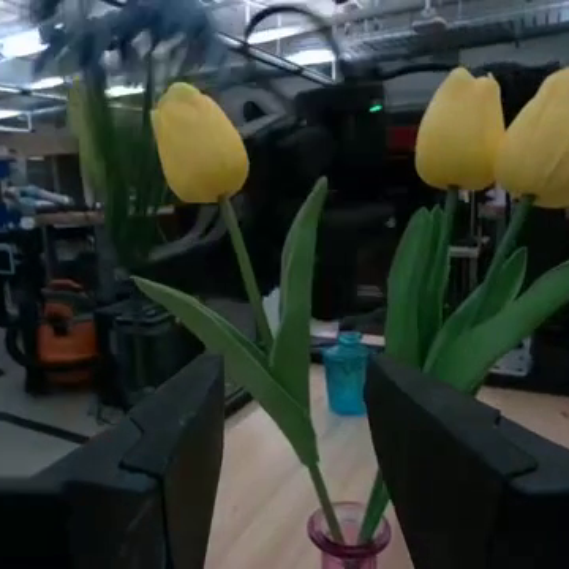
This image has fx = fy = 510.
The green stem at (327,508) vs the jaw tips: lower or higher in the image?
Lower.
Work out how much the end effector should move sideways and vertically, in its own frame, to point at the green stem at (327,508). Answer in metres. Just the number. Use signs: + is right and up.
[0.019, -0.105]
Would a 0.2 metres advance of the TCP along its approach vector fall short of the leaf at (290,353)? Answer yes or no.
No.
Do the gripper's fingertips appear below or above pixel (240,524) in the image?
Above.
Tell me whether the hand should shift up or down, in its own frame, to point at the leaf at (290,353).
down
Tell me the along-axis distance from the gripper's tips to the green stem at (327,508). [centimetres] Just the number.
7.4
